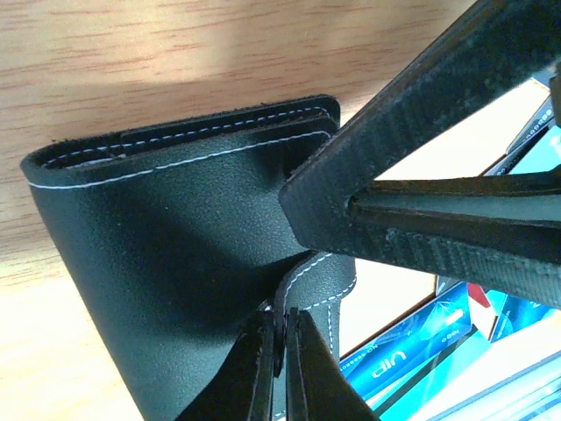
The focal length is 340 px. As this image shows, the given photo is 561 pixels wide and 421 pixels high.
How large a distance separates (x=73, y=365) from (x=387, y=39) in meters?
0.138

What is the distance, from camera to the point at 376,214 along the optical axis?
0.070m

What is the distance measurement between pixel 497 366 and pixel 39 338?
28.8cm

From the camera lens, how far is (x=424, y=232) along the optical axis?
0.064 metres

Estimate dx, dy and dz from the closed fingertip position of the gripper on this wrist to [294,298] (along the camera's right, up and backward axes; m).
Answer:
(0.004, 0.008, -0.004)

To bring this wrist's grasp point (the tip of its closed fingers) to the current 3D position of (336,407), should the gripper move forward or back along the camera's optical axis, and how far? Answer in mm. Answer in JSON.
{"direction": "back", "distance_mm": 43}

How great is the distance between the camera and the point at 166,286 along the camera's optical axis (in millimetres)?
82

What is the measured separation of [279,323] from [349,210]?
0.130 feet

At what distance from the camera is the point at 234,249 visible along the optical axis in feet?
0.283

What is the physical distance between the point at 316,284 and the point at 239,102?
0.182 ft

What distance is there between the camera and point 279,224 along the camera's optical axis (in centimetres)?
8.9

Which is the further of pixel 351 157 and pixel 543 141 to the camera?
pixel 543 141

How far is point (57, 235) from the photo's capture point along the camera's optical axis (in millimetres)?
72

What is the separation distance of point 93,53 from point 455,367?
256 mm

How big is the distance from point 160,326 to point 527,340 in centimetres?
27.5

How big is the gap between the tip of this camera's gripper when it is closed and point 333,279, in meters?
0.022

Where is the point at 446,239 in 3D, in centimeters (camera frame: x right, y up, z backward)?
(3.1, -0.6, -6.2)

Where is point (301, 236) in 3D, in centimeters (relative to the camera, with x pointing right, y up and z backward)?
(0.5, -0.6, -7.8)

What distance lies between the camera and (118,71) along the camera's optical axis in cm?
7.5

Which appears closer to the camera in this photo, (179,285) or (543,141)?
(179,285)

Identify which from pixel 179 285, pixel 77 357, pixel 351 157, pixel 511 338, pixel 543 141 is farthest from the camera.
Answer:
pixel 511 338

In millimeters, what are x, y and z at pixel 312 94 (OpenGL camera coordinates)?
(10, 31, -95)

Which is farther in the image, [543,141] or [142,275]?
[543,141]

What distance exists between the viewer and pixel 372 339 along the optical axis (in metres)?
0.169

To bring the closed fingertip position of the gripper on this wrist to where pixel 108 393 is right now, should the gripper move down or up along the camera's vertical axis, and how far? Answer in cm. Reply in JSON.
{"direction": "down", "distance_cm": 3.2}

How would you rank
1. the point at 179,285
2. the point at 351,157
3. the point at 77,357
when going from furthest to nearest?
the point at 77,357
the point at 179,285
the point at 351,157

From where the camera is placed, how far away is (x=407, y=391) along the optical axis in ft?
0.696
